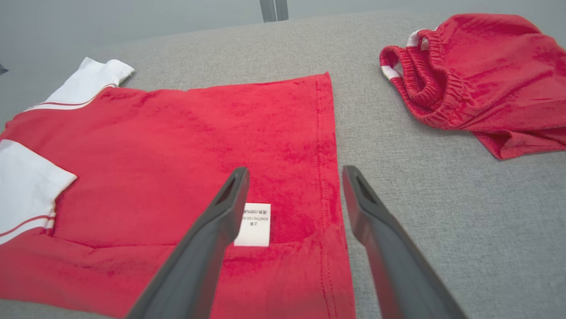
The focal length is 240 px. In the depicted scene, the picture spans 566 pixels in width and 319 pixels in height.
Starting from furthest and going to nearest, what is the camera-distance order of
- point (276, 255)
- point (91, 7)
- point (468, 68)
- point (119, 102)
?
point (91, 7), point (119, 102), point (468, 68), point (276, 255)

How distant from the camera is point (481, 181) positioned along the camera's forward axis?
19.3 cm

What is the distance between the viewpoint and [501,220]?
6.94 inches

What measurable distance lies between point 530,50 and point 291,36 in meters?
0.288

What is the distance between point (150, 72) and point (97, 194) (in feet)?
0.643

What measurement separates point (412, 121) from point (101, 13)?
877mm

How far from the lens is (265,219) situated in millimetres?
180

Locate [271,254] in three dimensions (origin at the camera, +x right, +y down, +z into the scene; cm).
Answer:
(-0.8, 7.0, 17.4)

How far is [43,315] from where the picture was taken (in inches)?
7.47

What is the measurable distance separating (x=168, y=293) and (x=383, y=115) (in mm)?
237

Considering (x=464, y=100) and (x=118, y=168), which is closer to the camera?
(x=464, y=100)

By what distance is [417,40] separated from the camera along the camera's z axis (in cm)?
24.2

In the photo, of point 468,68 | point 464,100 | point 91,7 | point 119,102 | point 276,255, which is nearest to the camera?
point 276,255

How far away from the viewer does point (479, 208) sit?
0.601ft

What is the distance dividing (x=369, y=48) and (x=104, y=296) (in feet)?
1.247

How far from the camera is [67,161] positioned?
253 mm

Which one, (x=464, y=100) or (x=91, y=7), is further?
(x=91, y=7)

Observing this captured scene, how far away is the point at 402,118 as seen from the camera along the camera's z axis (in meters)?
0.235

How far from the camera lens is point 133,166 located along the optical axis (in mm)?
235

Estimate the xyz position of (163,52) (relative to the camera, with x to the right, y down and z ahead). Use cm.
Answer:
(-19.6, -17.5, 37.7)

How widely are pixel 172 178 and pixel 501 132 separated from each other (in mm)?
299

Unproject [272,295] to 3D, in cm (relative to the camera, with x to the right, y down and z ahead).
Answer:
(-0.7, 9.2, 15.9)

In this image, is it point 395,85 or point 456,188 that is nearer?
point 456,188
